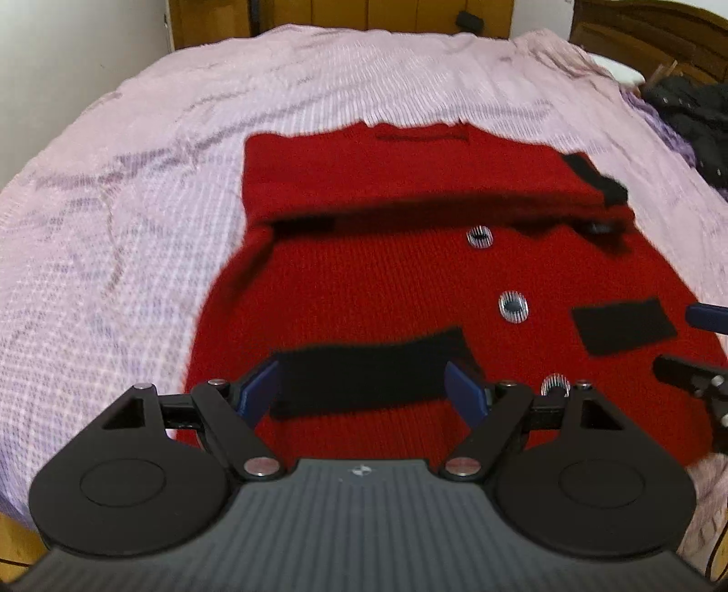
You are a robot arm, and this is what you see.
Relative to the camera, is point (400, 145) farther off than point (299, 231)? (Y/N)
Y.
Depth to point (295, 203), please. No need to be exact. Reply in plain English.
The distance between the lens and point (295, 203) is 10 inches.
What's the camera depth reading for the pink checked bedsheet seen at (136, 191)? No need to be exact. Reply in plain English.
The pink checked bedsheet seen at (136, 191) is at a depth of 13 inches.
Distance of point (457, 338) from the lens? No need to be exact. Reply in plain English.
Measured from the camera, point (457, 338) is 8 inches away.
